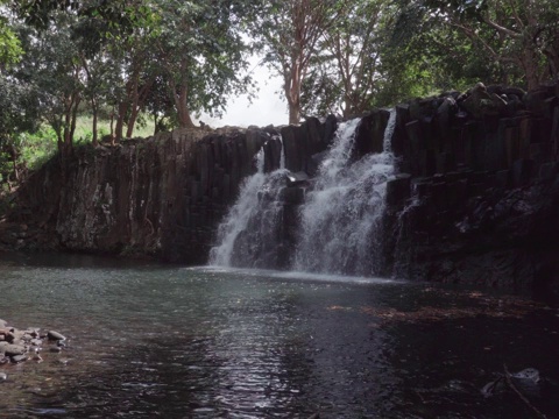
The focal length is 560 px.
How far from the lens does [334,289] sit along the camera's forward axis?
16.4m

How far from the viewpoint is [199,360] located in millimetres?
8488

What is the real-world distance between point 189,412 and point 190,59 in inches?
980

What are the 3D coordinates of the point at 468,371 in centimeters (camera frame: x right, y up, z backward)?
(270, -232, -810)

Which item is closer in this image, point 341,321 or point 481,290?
point 341,321

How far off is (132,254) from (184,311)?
19246 millimetres

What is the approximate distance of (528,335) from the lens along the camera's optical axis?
10414 millimetres

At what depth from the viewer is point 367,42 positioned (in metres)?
32.3

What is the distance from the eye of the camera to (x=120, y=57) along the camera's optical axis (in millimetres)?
29836

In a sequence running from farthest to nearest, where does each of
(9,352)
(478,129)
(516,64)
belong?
1. (516,64)
2. (478,129)
3. (9,352)

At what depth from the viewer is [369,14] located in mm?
31451

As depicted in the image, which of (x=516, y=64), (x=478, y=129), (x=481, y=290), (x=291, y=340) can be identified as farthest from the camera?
(x=516, y=64)

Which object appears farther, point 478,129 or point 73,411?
point 478,129

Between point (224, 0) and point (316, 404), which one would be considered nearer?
point (316, 404)

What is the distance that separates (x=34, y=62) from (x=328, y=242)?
1921 centimetres

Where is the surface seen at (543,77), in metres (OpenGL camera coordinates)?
(12.48, 6.27, -27.06)

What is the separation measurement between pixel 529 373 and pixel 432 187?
1247 cm

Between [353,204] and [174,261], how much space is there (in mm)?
11007

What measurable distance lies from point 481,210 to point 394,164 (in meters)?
4.53

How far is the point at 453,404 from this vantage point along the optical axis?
22.2ft

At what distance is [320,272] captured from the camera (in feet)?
71.7

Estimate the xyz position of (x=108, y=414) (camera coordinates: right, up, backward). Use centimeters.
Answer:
(-191, -231, -616)

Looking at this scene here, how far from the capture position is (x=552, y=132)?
60.0 feet
